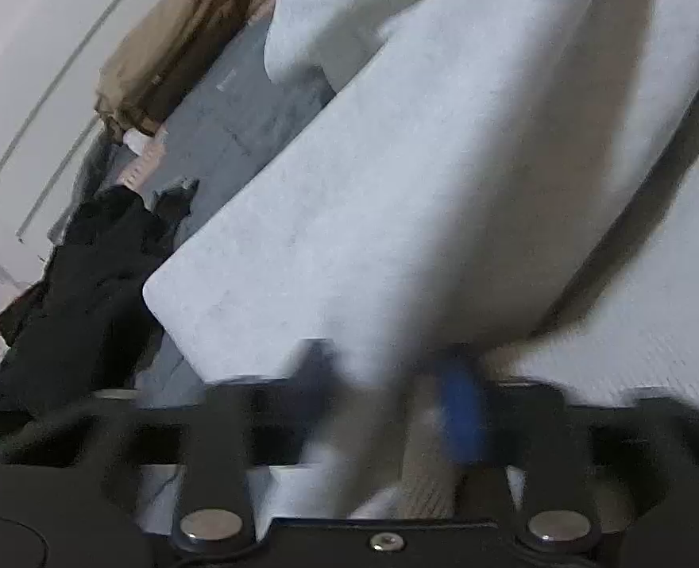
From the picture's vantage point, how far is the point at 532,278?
16.8 centimetres

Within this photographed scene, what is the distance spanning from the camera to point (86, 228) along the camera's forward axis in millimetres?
625

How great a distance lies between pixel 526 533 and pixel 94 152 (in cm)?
158.1

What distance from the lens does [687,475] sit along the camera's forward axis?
0.067 meters

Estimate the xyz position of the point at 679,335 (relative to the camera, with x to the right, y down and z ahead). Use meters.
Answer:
(0.089, 0.016, 0.144)

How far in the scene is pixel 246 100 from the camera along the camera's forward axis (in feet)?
2.531

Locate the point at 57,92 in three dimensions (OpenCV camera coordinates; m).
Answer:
(-0.826, -0.507, 1.457)

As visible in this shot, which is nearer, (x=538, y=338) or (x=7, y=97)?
(x=538, y=338)

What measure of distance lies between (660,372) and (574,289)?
43 mm

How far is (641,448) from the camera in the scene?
7.6 centimetres

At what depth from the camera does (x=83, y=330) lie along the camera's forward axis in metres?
0.491

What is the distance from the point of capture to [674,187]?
169 mm

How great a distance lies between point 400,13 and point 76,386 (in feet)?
1.269

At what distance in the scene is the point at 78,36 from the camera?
142.0cm

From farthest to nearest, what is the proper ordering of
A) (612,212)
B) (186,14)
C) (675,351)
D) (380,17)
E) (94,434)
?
(186,14) > (380,17) > (612,212) > (675,351) > (94,434)

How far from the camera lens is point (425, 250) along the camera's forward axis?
15.3 cm

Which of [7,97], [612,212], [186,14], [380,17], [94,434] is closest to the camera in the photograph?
[94,434]

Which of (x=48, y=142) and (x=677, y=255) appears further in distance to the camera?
(x=48, y=142)

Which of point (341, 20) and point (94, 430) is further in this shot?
point (341, 20)

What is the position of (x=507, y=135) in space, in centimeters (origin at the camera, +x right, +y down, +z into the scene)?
(4.2, -3.9, 15.2)

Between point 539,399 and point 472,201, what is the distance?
71mm

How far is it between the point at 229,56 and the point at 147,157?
0.909 ft

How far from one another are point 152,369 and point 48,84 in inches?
53.14
